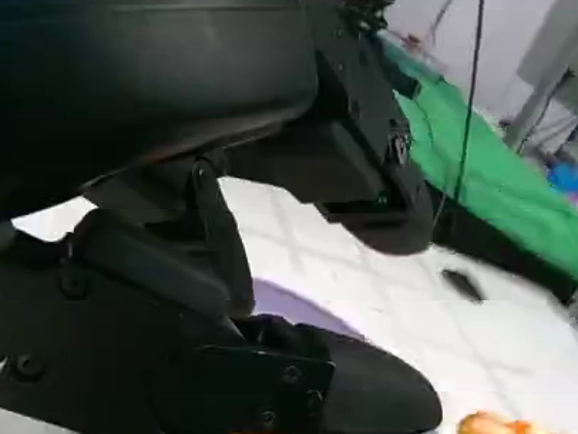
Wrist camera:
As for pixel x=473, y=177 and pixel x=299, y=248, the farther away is pixel x=473, y=177.
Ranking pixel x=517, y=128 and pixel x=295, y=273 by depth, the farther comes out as pixel x=517, y=128.
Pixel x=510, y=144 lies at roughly 48.2 inches from the camera.
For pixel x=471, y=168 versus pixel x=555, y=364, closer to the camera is pixel x=555, y=364.
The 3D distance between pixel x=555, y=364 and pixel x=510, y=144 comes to 30.8 inches.
